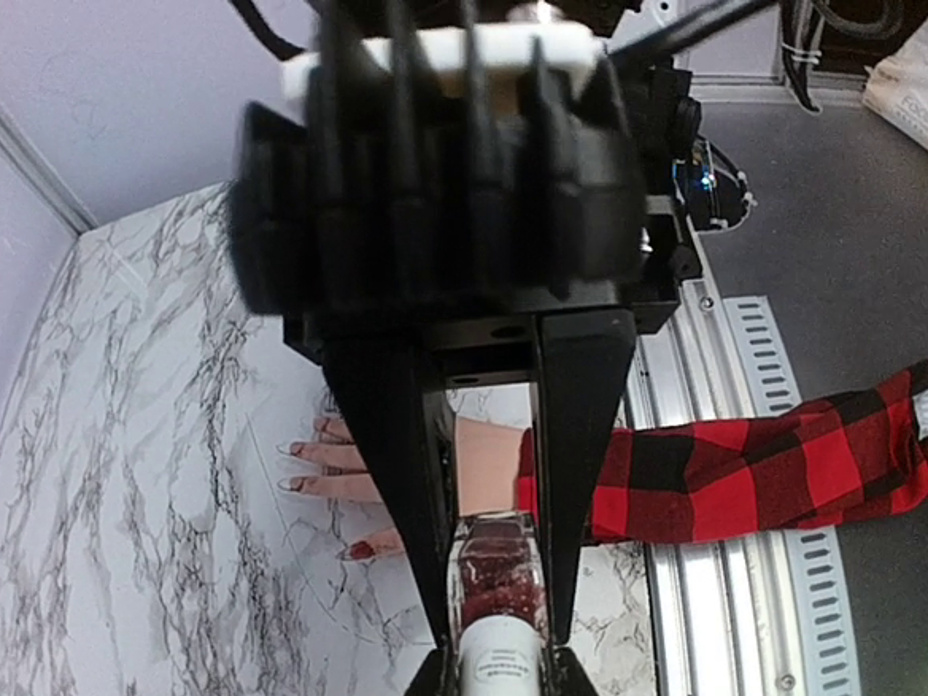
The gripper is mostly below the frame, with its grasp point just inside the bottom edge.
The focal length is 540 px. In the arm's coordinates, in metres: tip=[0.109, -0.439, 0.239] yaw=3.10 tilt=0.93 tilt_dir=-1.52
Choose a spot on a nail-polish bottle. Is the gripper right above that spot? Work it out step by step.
Nail-polish bottle: at (494, 579)
Going straight down, the gripper lands at: (501, 671)
Error right in the image ≈ -0.002 m
Error up in the image ≈ 0.019 m
Image right, in the arm's axes = (cos(yaw), sin(yaw)) = (cos(3.10), sin(3.10)) = (-0.999, 0.042)
Image up, in the arm's axes = (-sin(yaw), cos(yaw)) = (-0.042, -0.999)
Move = error right × image right + error up × image up = -0.002 × (-0.999, 0.042) + 0.019 × (-0.042, -0.999) = (0.001, -0.019) m
Goal = tip + move = (0.109, -0.439) + (0.001, -0.019) = (0.110, -0.458) m
Length of the move = √(0.001² + (-0.019)²) = 0.019 m
Lined up (within 0.02 m)? 0.019 < 0.02, so yes
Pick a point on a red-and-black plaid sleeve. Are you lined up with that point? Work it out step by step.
Red-and-black plaid sleeve: at (844, 460)
Going straight down, the gripper lands at: (501, 671)
Error right in the image ≈ 0.184 m
Error up in the image ≈ 0.096 m
Image right, in the arm's axes = (cos(yaw), sin(yaw)) = (cos(3.10), sin(3.10)) = (-0.999, 0.042)
Image up, in the arm's axes = (-sin(yaw), cos(yaw)) = (-0.042, -0.999)
Move = error right × image right + error up × image up = 0.184 × (-0.999, 0.042) + 0.096 × (-0.042, -0.999) = (-0.188, -0.088) m
Goal = tip + move = (0.109, -0.439) + (-0.188, -0.088) = (-0.079, -0.527) m
Length of the move = √((-0.188)² + (-0.088)²) = 0.208 m
Lined up (within 0.02 m)? 0.208 ≥ 0.02, so no
